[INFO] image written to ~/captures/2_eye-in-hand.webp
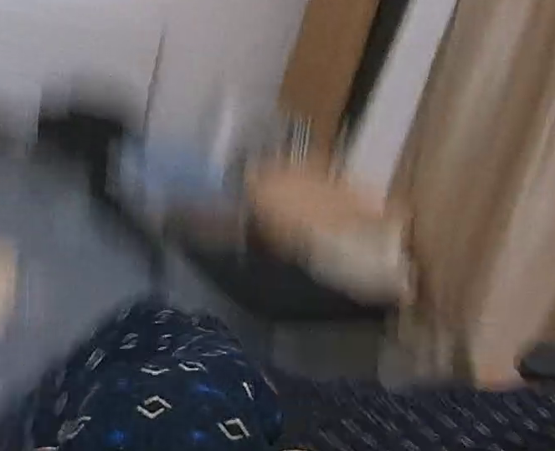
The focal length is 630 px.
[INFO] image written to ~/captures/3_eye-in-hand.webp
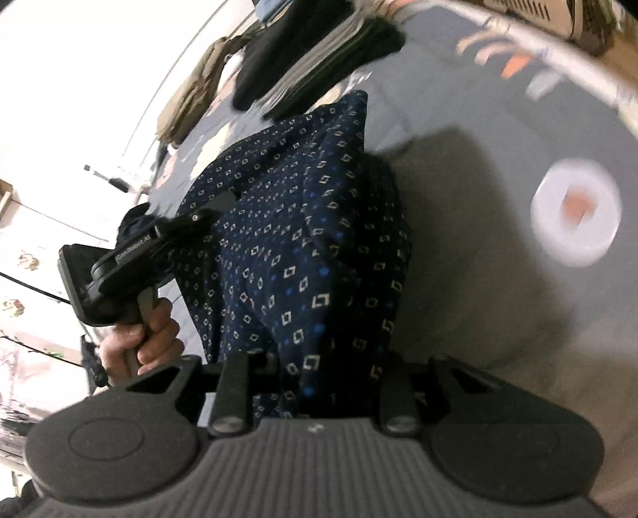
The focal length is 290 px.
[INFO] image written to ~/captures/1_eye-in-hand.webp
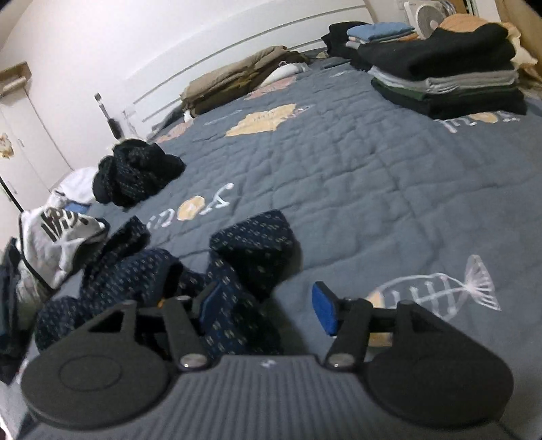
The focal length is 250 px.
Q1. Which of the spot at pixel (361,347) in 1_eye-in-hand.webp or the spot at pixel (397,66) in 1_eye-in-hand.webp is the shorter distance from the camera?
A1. The spot at pixel (361,347) in 1_eye-in-hand.webp

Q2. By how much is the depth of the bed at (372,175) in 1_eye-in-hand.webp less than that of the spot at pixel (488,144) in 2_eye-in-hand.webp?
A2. 1.39 m

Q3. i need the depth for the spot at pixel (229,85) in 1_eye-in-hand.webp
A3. Approximately 1.15 m

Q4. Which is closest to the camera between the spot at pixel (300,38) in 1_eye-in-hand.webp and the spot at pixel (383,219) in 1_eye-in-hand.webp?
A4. The spot at pixel (383,219) in 1_eye-in-hand.webp

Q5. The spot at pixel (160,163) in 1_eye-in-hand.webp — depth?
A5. Approximately 0.58 m

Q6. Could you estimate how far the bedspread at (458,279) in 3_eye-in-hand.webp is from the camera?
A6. Approximately 0.20 m

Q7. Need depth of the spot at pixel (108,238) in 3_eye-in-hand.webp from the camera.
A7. Approximately 2.45 m

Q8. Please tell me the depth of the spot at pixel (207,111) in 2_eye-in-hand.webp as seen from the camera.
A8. Approximately 2.06 m

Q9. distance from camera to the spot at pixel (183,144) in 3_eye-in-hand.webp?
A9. Approximately 1.35 m

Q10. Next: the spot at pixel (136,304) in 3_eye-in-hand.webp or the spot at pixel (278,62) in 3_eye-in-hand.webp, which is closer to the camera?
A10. The spot at pixel (136,304) in 3_eye-in-hand.webp

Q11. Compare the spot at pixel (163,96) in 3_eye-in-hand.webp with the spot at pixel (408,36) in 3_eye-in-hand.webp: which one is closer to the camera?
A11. The spot at pixel (408,36) in 3_eye-in-hand.webp

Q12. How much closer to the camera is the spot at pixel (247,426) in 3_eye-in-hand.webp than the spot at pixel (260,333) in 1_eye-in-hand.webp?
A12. 0.09 m

